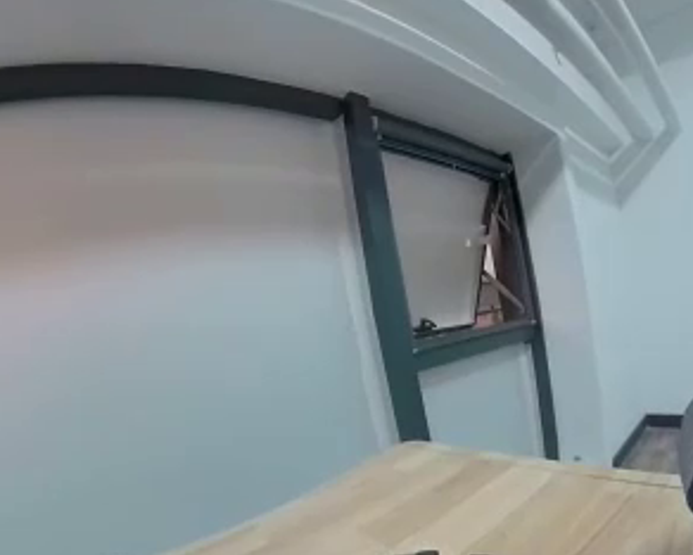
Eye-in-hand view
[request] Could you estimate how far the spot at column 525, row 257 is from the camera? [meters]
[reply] 1.668 meters.
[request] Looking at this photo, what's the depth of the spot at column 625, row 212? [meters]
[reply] 2.054 meters.
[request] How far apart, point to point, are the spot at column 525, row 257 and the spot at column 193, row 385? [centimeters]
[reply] 154.4 centimeters.
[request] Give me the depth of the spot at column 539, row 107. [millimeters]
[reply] 1517 millimeters.
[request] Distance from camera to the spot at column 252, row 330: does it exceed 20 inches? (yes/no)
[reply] Yes.
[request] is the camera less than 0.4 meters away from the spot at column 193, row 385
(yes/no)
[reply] No.
